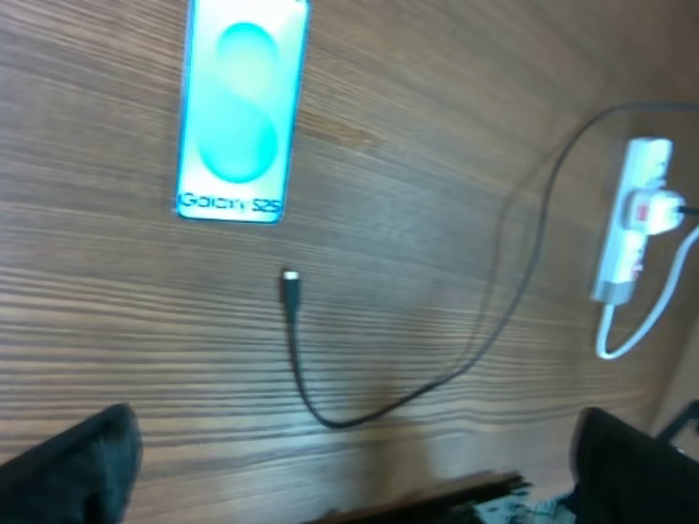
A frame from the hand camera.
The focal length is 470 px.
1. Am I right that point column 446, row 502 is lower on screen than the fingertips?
Yes.
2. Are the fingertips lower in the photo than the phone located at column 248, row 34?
Yes.
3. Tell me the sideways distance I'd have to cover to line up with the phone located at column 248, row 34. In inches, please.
2.7 in to the left to line up with the phone located at column 248, row 34.
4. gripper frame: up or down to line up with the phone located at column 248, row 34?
In the gripper's own frame, the vertical direction toward the phone located at column 248, row 34 is up.
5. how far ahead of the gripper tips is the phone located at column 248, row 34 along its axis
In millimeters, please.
236 mm forward.
